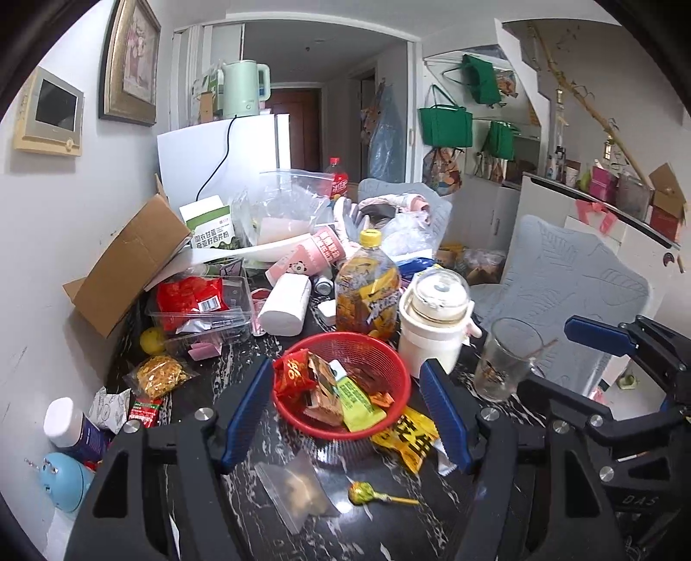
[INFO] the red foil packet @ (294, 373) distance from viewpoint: 30.0 centimeters
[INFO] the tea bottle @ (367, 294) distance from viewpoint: 37.0 centimeters
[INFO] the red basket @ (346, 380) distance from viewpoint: 37.3 centimeters
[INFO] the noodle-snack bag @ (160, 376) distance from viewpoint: 34.4 centimeters
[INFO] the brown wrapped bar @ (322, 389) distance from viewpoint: 32.3 centimeters
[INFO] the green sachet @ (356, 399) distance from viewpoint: 34.2 centimeters
